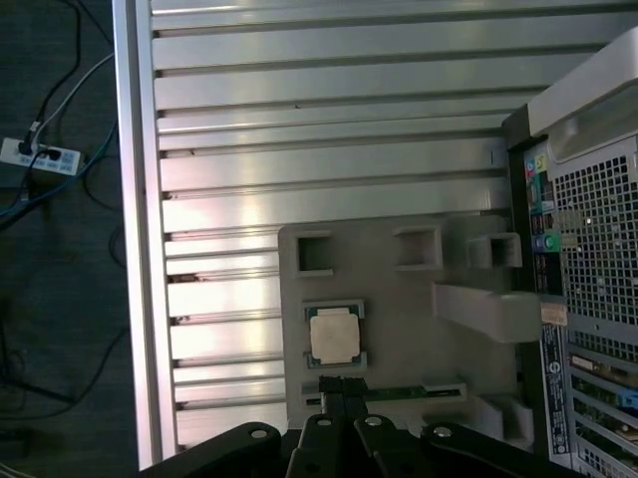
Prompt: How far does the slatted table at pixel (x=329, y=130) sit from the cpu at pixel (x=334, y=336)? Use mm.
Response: 193 millimeters

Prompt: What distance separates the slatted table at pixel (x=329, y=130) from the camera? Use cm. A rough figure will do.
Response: 38 centimeters

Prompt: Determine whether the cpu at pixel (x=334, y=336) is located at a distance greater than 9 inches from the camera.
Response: yep

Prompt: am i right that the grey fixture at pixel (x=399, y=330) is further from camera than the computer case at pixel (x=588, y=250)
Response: yep

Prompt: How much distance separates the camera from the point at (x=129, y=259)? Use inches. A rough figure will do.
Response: 15 inches

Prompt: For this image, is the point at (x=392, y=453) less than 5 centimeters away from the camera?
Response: nope

